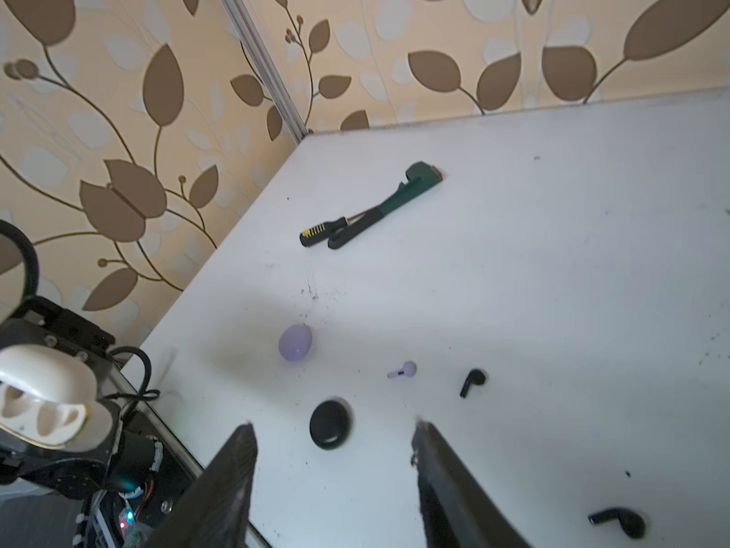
Question: the shut black case located at column 331, row 424 how wide
Answer in inches. No need to be exact.
Answer: The real-world width of the shut black case located at column 331, row 424 is close to 2 in.

Question: Quick check: how far is the shut lavender case located at column 295, row 343 from the shut black case located at column 331, row 424, in inches? No need to be exact.
Answer: In the real scene, the shut lavender case located at column 295, row 343 and the shut black case located at column 331, row 424 are separated by 5 in, point to point.

